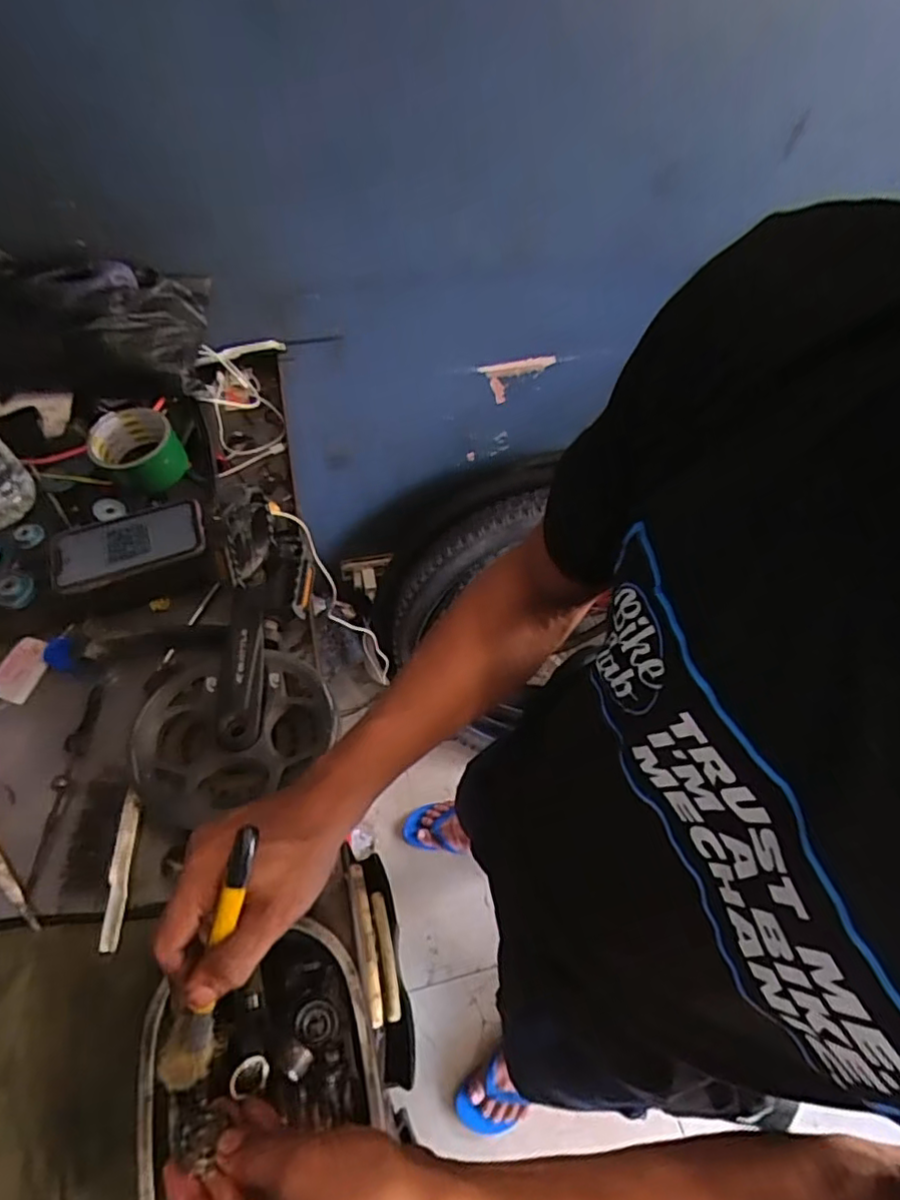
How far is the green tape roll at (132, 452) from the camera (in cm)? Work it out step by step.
Edges: (87, 452), (186, 452)
Real size parallel to the image plane ≈ 11.1 cm
Size in the image = 186 − 87 = 99 px
Focal length ≈ 620 px
Distance = focal length × real size / size in the image = 620 × 11.1 / 99 = 69.5 cm
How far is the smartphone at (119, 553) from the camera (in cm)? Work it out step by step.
Edges: (52, 569), (204, 527)
Real size parallel to the image plane ≈ 16.4 cm
Size in the image = √((204 − 52)² + (569 − 527)²) = 158 px
Distance = focal length × real size / size in the image = 620 × 16.4 / 158 = 64.4 cm
